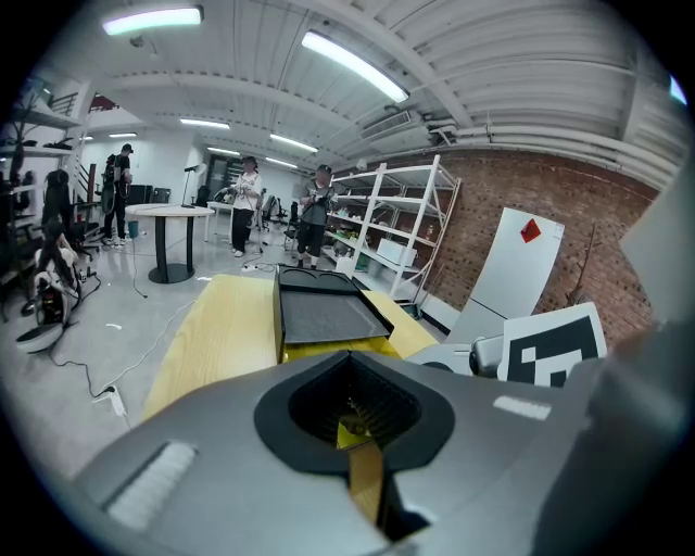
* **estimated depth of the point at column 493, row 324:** 211.4 cm.
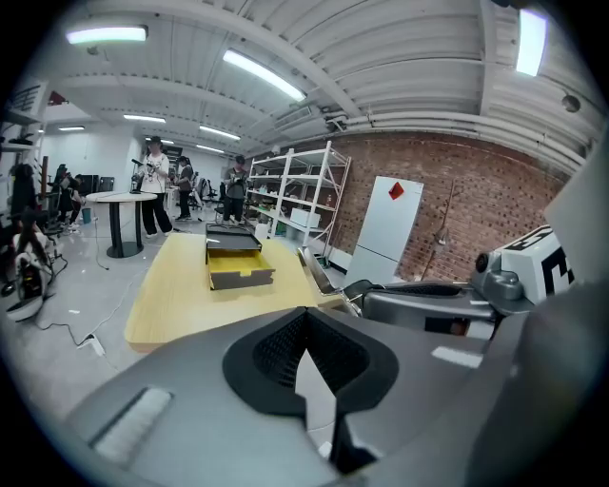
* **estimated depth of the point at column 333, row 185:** 465.8 cm.
